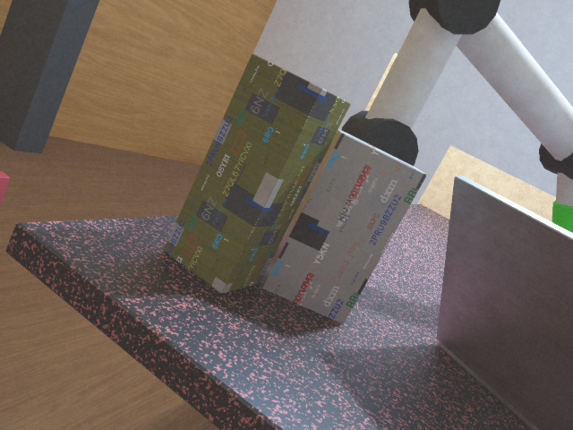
Could you figure out which of the box seen at (254, 176) and the point at (379, 425) is farther away?
Farther: the box seen at (254, 176)

So how far is the box seen at (254, 176) from the point at (386, 386)? Roughly is fine.
~22 cm

Checking: how far is the point at (36, 336) from the point at (217, 187)? Roughly is fine.
Somewhere around 140 cm.

What's the distance to the point at (386, 386) from the camera position? Roughly is fine.
It's roughly 47 cm from the lens.

In this picture, how far from the camera is the point at (440, 320)? Roughly is fine.
Looks like 62 cm.

closer to camera: the point at (433, 341) or the point at (36, 336)?
I'd say the point at (433, 341).

What is the distance between the camera and the point at (372, 242)? Roughly is fine.
Roughly 54 cm from the viewpoint.

